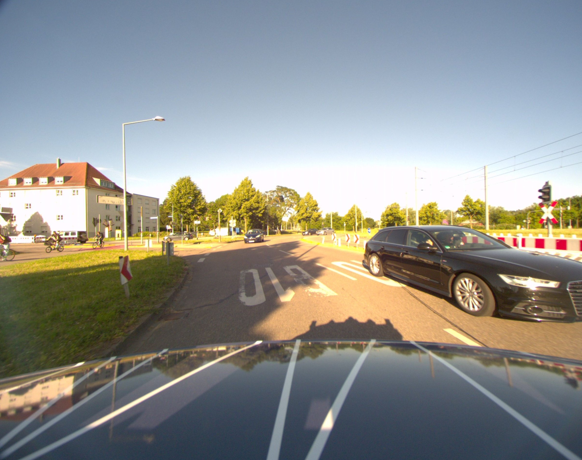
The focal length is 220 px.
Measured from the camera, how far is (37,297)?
568 centimetres

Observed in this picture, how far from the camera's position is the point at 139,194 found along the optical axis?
215 ft

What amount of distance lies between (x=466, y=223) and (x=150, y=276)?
91.8 metres

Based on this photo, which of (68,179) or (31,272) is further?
(68,179)

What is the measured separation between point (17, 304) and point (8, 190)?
249 feet

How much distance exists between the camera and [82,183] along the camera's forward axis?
50.5 meters

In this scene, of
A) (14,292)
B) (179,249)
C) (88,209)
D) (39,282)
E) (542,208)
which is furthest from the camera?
(88,209)

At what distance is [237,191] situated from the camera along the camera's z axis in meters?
45.5

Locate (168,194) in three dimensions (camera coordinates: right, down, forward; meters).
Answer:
(-22.37, -6.41, 41.55)

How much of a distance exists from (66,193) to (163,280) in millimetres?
64754

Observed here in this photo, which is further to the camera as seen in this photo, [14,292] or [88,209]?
[88,209]

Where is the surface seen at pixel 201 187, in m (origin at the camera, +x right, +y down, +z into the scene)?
(-17.32, -8.30, 43.86)

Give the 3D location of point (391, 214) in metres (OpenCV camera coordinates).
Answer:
(32.30, -4.81, 69.69)

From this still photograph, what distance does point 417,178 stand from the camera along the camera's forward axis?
2758 centimetres

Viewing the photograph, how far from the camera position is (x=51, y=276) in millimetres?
8209

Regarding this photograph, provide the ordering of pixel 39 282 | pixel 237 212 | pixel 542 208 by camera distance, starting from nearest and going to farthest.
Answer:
pixel 39 282
pixel 542 208
pixel 237 212

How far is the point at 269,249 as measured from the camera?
1653cm

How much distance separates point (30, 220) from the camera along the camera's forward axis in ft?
172

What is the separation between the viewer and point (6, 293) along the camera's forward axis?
621cm

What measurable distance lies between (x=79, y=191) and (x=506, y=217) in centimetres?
11461

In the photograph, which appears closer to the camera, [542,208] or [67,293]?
[67,293]

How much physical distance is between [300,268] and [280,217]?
45801 millimetres

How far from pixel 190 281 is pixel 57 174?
235 feet
